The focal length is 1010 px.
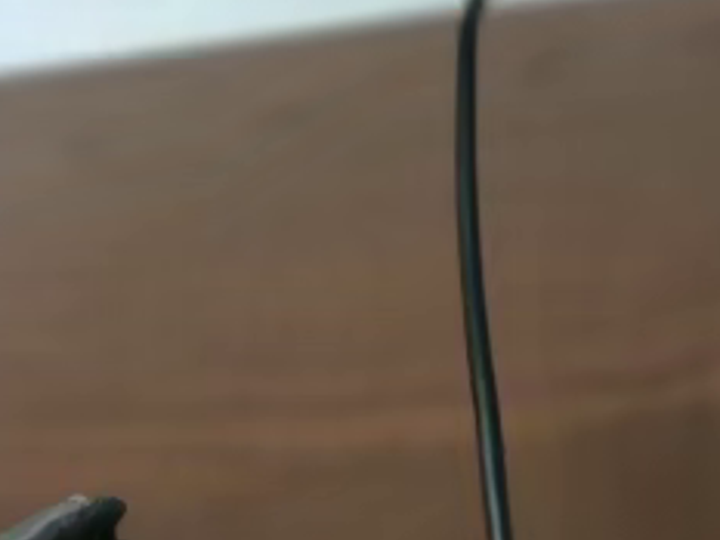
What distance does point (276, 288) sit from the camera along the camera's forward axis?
0.414 m

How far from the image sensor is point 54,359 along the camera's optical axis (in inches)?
16.35

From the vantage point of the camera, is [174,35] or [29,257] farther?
[174,35]

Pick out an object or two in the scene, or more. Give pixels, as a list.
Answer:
- charger (483,344)

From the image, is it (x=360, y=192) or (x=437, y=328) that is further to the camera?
(x=360, y=192)

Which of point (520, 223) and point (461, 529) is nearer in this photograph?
point (461, 529)

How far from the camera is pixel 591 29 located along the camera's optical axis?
53.3cm

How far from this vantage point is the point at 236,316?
405 millimetres

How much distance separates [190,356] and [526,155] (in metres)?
0.166

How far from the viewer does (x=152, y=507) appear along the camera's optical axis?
0.336m

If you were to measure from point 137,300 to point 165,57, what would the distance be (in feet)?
0.829

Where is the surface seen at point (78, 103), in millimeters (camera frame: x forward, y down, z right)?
(612, -95, -153)

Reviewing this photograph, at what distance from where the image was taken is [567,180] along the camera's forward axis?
1.380 feet

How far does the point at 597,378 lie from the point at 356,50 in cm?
31.3

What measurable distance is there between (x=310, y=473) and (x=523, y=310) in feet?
0.308

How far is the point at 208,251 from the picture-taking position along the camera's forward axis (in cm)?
44.8

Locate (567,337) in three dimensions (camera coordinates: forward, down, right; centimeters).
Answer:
(34.3, 2.4, 7.2)

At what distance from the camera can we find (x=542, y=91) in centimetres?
49.0
